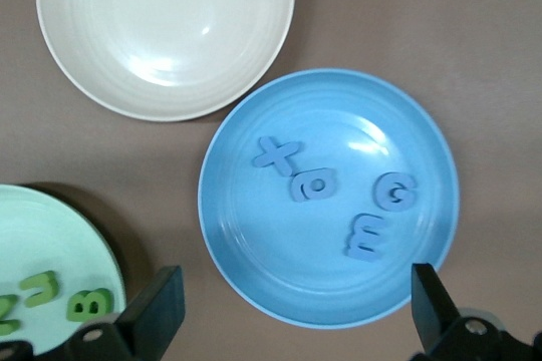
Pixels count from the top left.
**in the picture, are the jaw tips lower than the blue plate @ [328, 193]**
Yes.

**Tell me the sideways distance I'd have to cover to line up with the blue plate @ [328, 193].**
Probably 1.7 cm right.

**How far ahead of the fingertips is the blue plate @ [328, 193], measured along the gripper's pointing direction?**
Still 14.9 cm.

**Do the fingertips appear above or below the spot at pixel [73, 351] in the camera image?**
The fingertips appear above the spot at pixel [73, 351] in the camera image.

